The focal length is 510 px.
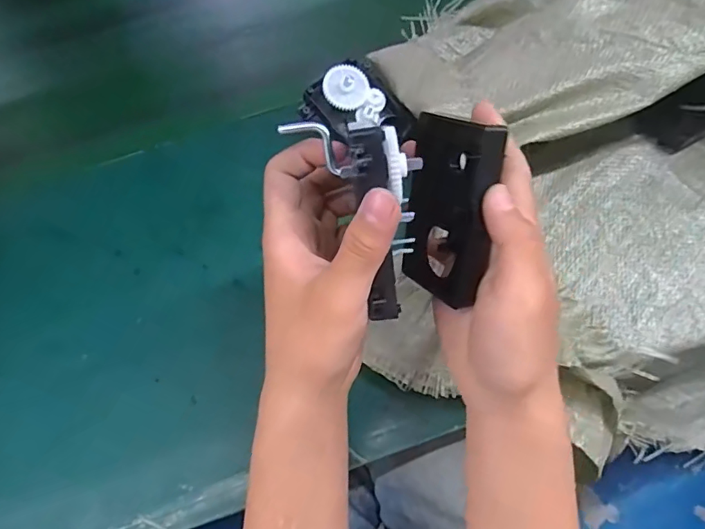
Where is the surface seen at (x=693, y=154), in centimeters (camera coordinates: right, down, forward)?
(30.7, -9.9, 46.2)

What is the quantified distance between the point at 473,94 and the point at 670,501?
944mm

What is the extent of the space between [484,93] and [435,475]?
321 millimetres

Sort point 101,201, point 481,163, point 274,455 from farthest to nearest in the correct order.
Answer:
point 101,201 > point 274,455 > point 481,163

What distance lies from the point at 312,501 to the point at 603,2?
1.457 ft

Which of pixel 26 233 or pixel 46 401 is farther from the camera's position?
pixel 26 233

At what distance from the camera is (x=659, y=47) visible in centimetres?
40.4

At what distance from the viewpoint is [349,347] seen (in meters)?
0.265

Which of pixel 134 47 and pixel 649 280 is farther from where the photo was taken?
pixel 134 47

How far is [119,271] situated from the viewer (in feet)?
1.461

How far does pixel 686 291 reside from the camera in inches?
16.22

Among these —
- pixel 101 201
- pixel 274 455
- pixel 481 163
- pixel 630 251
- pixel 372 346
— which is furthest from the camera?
pixel 101 201

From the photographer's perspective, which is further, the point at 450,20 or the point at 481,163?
the point at 450,20

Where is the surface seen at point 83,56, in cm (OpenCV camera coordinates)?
(-29.8, -23.0, 57.0)

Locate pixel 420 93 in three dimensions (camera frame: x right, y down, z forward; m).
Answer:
(0.059, -0.149, 0.450)

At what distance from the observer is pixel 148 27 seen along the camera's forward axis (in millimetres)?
582

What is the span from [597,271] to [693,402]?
0.752 ft

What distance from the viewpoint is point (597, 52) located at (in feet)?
1.378

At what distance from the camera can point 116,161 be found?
497 millimetres

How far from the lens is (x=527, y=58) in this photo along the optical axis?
17.14 inches

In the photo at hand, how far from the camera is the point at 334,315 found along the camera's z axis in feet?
0.826

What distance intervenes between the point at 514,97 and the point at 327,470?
0.318 meters

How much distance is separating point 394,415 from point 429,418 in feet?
0.083
